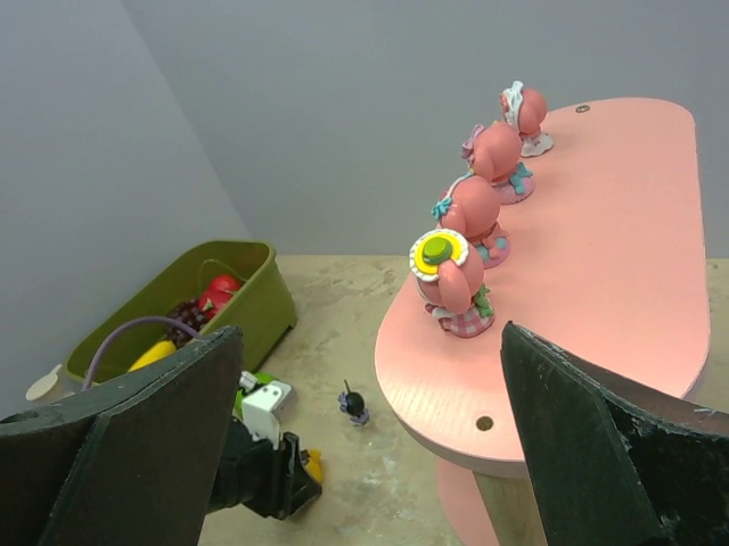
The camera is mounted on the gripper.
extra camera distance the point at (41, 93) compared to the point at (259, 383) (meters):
0.21
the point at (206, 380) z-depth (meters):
0.12
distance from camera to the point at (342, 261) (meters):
1.06
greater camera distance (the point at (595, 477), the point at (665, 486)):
point at (595, 477)
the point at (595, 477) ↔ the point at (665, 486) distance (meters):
0.02
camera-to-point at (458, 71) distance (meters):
0.69
